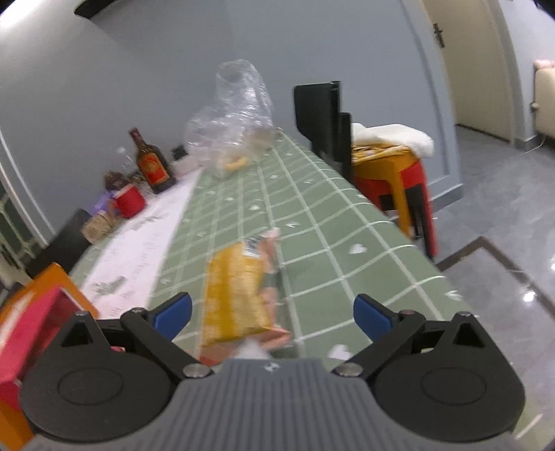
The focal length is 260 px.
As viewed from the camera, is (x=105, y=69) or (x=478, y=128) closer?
(x=105, y=69)

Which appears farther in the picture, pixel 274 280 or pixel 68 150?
pixel 68 150

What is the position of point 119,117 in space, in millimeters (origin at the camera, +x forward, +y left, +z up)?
(815, 610, 454)

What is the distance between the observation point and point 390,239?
223 millimetres

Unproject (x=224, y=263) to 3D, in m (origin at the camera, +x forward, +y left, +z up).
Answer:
(0.221, 0.043, -0.027)

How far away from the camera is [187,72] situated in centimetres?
78.8

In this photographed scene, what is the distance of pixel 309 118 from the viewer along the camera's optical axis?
64.5cm

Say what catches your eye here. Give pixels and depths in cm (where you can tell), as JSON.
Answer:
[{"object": "long tabletop", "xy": [312, 222], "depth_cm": 30.2}, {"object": "pale grey-blue wall", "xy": [156, 69], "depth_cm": 75.8}, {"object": "cream door", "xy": [468, 62]}]

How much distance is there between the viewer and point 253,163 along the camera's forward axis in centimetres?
61.0

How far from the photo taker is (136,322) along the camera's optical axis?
7.7 cm

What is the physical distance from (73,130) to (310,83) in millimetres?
1006

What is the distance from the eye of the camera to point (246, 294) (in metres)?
0.19

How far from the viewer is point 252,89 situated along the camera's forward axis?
2.402 feet

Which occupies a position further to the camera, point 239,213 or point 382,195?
point 382,195

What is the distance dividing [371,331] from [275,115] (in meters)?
0.95

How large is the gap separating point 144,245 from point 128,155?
54.2 cm

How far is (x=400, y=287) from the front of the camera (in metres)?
0.18

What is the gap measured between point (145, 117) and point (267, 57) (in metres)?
0.52
